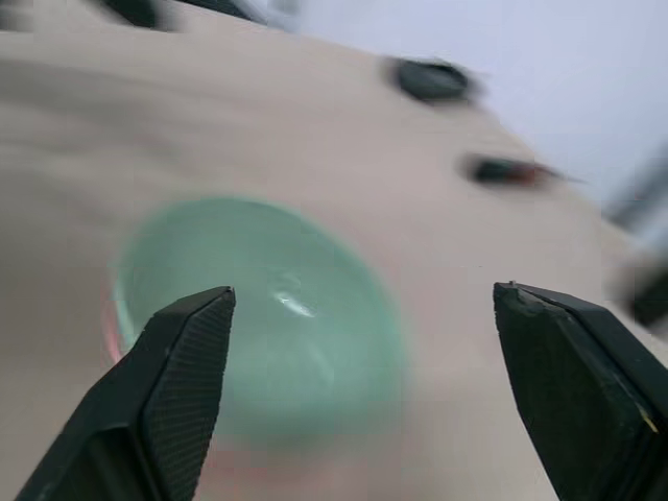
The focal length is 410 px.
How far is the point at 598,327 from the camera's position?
0.069 m

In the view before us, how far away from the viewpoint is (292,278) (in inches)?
10.63

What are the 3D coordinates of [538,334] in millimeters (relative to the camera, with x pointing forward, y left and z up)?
(78, -40, -16)

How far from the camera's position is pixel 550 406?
2.90 inches

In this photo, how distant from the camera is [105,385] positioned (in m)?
0.061

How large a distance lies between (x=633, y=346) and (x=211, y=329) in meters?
0.076

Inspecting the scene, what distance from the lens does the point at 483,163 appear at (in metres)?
0.538

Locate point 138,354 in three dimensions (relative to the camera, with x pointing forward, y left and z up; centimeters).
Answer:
(6.6, 3.1, -1.7)

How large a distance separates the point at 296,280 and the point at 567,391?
21.0 centimetres

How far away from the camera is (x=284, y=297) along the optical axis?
0.855 feet

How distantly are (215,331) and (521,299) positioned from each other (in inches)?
2.60

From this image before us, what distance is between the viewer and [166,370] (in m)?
0.063

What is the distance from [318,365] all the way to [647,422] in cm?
19.7

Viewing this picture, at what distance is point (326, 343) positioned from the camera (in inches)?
9.84

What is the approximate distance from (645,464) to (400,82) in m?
0.711

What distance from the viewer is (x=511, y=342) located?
91 mm

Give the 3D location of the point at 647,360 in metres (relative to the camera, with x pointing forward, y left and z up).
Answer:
(0.063, -0.049, -0.017)
